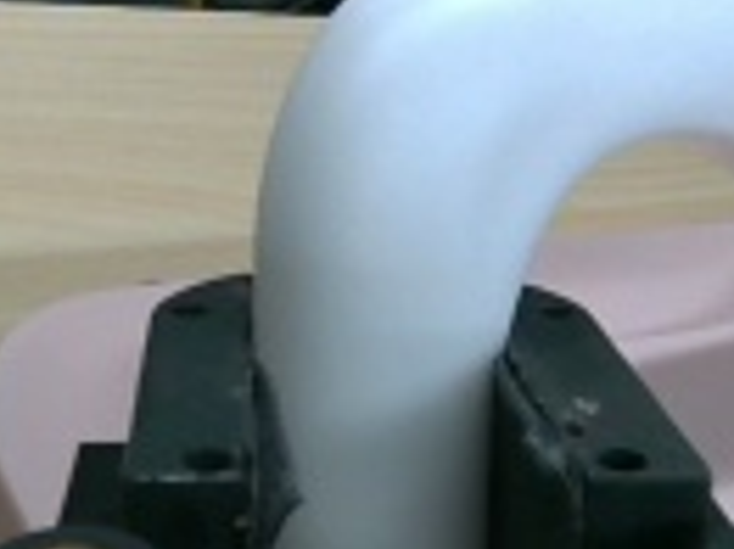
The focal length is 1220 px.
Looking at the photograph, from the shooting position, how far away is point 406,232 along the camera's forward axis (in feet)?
0.284

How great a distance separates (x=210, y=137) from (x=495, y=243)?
35.5 cm

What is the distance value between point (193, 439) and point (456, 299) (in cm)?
2.2

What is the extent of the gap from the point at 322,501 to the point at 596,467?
0.076 feet

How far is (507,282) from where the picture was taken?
91mm

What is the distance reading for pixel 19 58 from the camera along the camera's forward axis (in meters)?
0.414

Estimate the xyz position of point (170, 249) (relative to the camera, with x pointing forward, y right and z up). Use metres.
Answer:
(0.386, -0.063, 0.008)

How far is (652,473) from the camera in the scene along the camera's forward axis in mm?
76

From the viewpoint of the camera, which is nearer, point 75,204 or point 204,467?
point 204,467

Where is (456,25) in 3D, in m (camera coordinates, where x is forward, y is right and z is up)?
(0.086, 0.006, 0.017)

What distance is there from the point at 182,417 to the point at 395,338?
0.055 ft

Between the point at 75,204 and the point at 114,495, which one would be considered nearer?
the point at 114,495

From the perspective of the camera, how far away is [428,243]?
0.286 feet

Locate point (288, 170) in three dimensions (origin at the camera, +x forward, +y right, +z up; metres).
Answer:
(0.088, -0.006, 0.007)

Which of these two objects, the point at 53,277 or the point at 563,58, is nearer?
the point at 563,58

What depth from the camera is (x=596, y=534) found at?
7.5cm

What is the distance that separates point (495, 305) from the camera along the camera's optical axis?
0.091m

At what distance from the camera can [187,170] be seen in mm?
416

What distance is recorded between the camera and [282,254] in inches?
3.50

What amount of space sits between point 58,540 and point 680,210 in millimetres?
530
